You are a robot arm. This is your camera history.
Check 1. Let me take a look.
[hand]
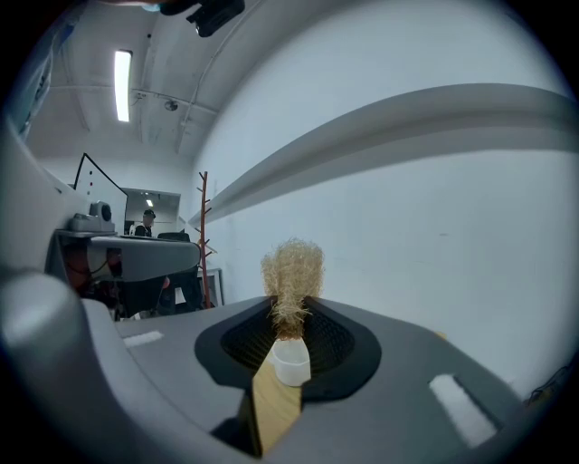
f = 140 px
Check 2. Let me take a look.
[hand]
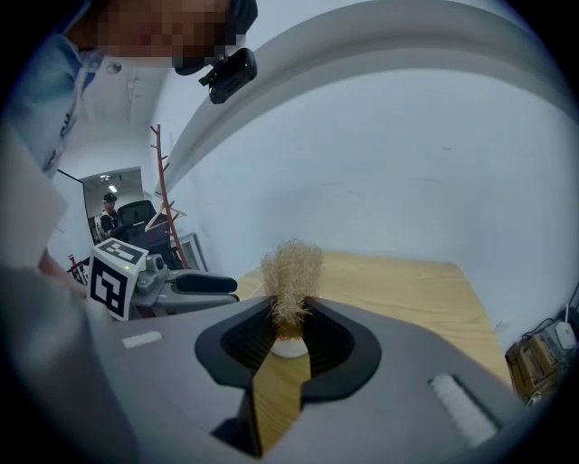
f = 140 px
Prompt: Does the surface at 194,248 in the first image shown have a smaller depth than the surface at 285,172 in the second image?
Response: Yes

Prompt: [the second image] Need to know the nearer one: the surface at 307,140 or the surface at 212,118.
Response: surface at 307,140

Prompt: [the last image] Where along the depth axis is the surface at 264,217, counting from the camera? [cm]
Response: 62.7

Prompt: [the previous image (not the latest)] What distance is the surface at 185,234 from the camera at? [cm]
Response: 108.8

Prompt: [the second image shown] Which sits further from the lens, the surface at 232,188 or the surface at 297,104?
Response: surface at 232,188

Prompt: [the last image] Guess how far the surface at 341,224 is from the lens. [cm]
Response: 44.0

